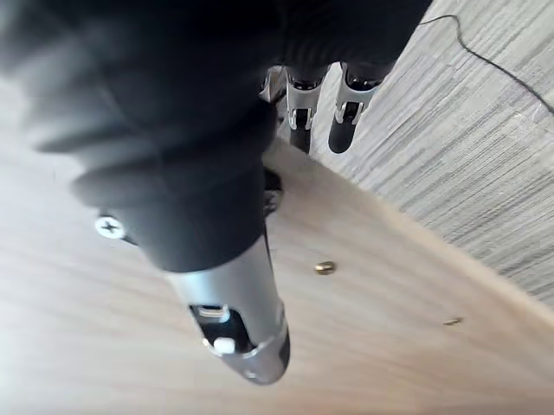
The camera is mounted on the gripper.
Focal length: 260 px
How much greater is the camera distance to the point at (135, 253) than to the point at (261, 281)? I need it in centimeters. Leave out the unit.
6.8
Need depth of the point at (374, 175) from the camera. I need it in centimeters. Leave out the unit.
115.1
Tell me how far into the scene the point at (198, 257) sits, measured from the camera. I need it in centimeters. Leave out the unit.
6.9
